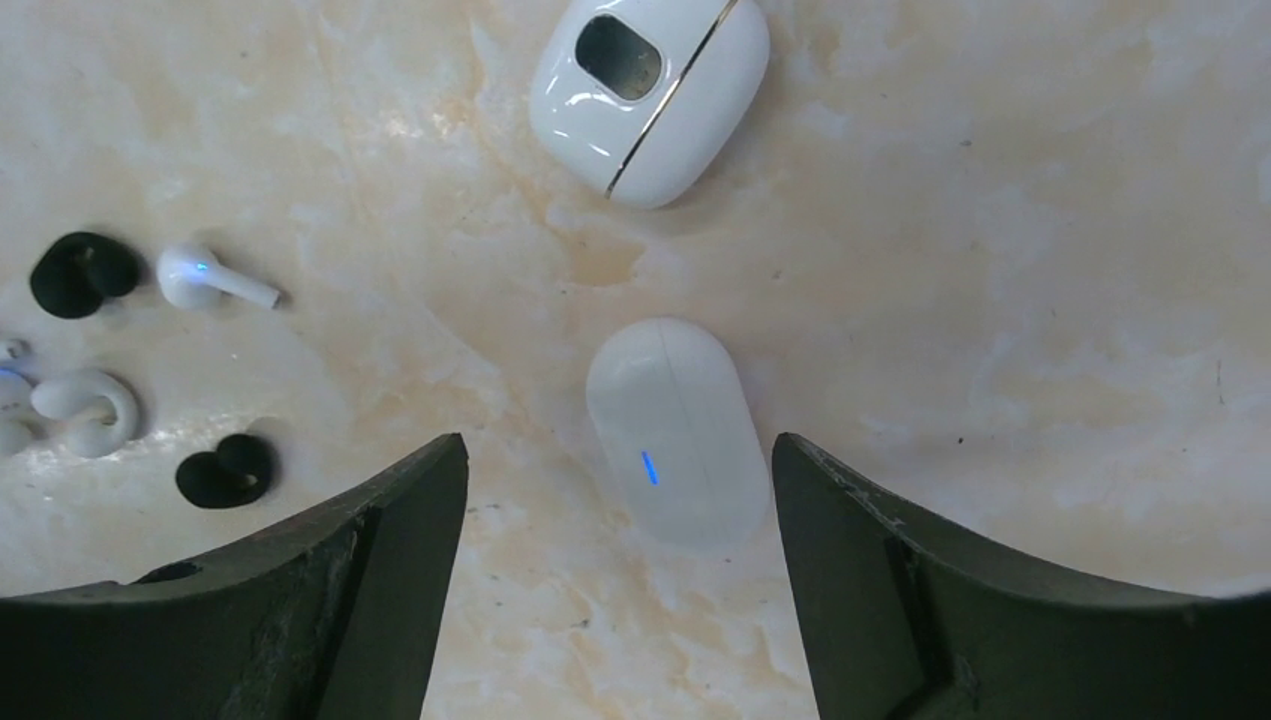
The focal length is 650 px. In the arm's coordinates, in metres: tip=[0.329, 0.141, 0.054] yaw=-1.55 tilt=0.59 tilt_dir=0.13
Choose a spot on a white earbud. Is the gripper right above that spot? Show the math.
White earbud: pixel (81, 390)
Going straight down, the gripper lands at: (626, 418)
Gap right in the picture ≈ -0.167 m
Gap up in the picture ≈ -0.002 m
Picture right, in the arm's axes = (cos(yaw), sin(yaw)) = (cos(-1.55), sin(-1.55)) = (0.021, -1.000)
Picture up, in the arm's axes = (-sin(yaw), cos(yaw)) = (1.000, 0.021)
Move = gap right · picture right + gap up · picture up = -0.167 · (0.021, -1.000) + (-0.002) · (1.000, 0.021) = (-0.006, 0.167) m
Goal = tip + move = (0.329, 0.141) + (-0.006, 0.167) = (0.323, 0.308) m
Distance to move = √((-0.006)² + 0.167²) = 0.167 m
Lined up (within 0.02 m)? 0.167 ≥ 0.02, so no
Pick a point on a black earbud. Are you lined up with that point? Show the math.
Black earbud: pixel (86, 270)
Going straight down, the gripper lands at: (626, 418)
Gap right in the picture ≈ -0.156 m
Gap up in the picture ≈ 0.035 m
Picture right, in the arm's axes = (cos(yaw), sin(yaw)) = (cos(-1.55), sin(-1.55)) = (0.021, -1.000)
Picture up, in the arm's axes = (-sin(yaw), cos(yaw)) = (1.000, 0.021)
Move = gap right · picture right + gap up · picture up = -0.156 · (0.021, -1.000) + 0.035 · (1.000, 0.021) = (0.032, 0.157) m
Goal = tip + move = (0.329, 0.141) + (0.032, 0.157) = (0.361, 0.298) m
Distance to move = √(0.032² + 0.157²) = 0.160 m
Lined up (within 0.02 m)? 0.160 ≥ 0.02, so no
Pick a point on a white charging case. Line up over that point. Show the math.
White charging case: pixel (655, 63)
Going straight down, the gripper lands at: (626, 418)
Gap right in the picture ≈ 0.007 m
Gap up in the picture ≈ 0.084 m
Picture right, in the arm's axes = (cos(yaw), sin(yaw)) = (cos(-1.55), sin(-1.55)) = (0.021, -1.000)
Picture up, in the arm's axes = (-sin(yaw), cos(yaw)) = (1.000, 0.021)
Move = gap right · picture right + gap up · picture up = 0.007 · (0.021, -1.000) + 0.084 · (1.000, 0.021) = (0.084, -0.005) m
Goal = tip + move = (0.329, 0.141) + (0.084, -0.005) = (0.413, 0.136) m
Distance to move = √(0.084² + (-0.005)²) = 0.084 m
Already lined up (within 0.02 m)? 0.084 ≥ 0.02, so no
